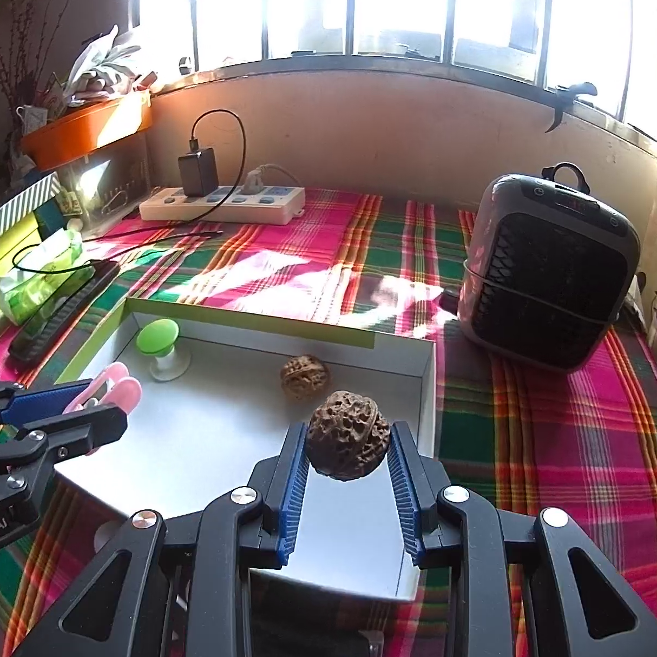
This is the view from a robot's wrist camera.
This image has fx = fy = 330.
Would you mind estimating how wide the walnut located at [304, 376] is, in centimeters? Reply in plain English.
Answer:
The true width of the walnut located at [304, 376] is 2.6 cm.
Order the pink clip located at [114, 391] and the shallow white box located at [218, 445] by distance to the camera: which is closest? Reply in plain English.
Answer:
Of the pink clip located at [114, 391] and the shallow white box located at [218, 445], the camera is closer to the pink clip.
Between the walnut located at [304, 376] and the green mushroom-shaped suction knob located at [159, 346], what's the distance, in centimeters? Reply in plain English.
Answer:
The actual distance between the walnut located at [304, 376] and the green mushroom-shaped suction knob located at [159, 346] is close to 10.1 cm.
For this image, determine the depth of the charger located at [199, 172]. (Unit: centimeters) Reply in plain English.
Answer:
Relative to the camera, the charger located at [199, 172] sits at a depth of 37.6 cm.
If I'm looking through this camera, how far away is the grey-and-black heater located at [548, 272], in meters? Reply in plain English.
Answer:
The grey-and-black heater located at [548, 272] sits 0.175 m from the camera.
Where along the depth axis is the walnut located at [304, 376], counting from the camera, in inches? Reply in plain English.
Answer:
The walnut located at [304, 376] sits 7.6 in from the camera.
